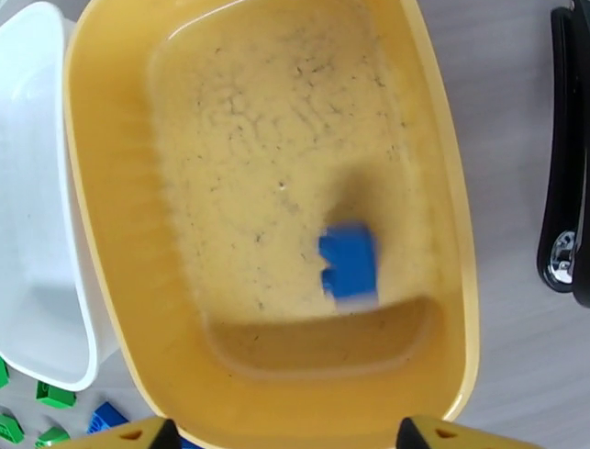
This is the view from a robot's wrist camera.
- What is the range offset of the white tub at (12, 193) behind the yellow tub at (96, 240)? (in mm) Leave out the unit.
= 96
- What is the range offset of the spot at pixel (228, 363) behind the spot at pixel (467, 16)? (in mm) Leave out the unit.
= 62
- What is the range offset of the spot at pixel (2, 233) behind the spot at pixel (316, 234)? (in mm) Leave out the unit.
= 54
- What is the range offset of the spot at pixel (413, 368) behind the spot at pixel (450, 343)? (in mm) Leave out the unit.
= 25
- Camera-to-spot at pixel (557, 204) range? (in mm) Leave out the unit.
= 160
